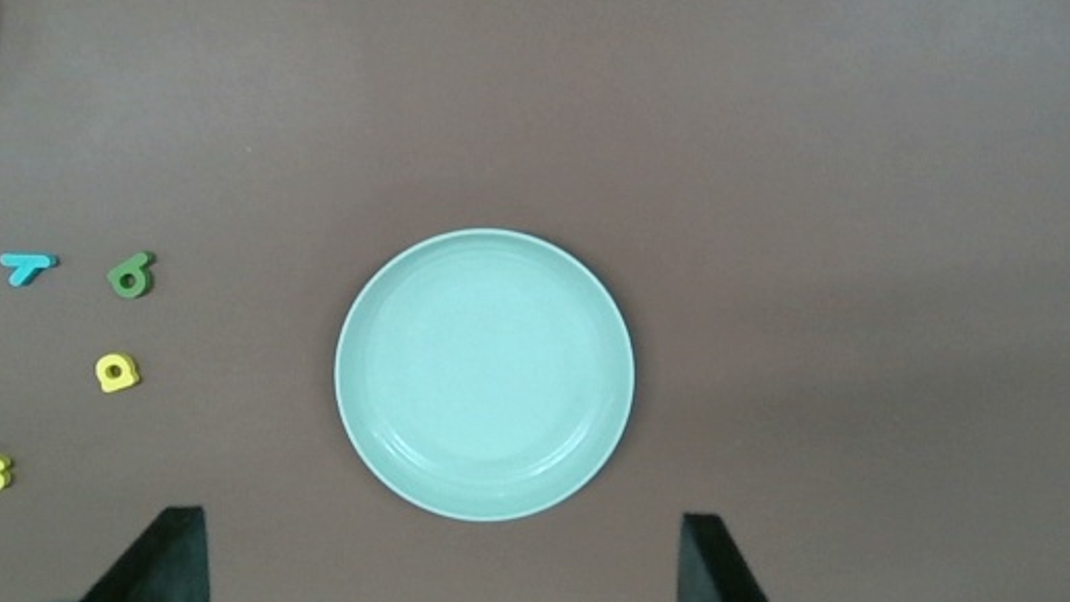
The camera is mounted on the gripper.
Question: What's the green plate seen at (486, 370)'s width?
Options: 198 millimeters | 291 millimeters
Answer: 198 millimeters

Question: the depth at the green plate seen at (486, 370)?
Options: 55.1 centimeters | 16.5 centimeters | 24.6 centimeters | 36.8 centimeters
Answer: 55.1 centimeters

